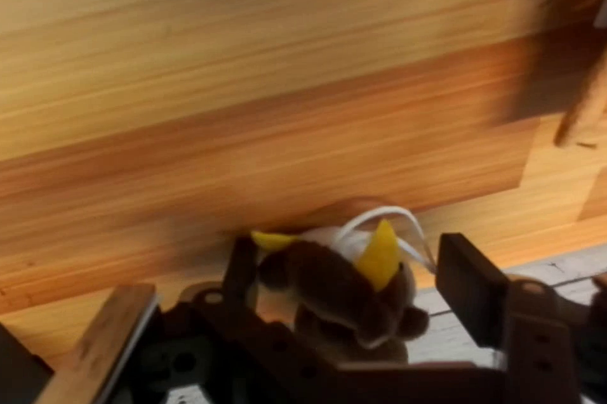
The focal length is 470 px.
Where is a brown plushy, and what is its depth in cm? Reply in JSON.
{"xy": [350, 316], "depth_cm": 13.7}
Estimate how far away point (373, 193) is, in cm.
15.4
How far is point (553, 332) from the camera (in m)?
0.094
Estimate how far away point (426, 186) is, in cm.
15.7
